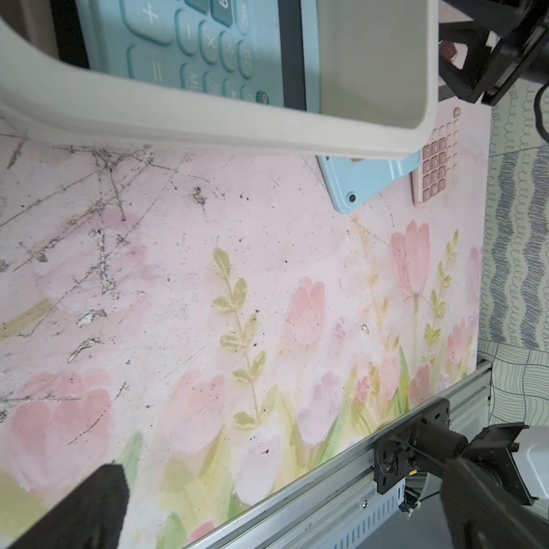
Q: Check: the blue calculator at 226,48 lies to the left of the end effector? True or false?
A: True
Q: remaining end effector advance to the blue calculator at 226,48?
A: 0.155 metres
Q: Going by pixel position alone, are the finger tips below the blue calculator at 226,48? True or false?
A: True
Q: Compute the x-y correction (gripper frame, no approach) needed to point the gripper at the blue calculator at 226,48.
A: Left 0.032 metres, up 0.116 metres
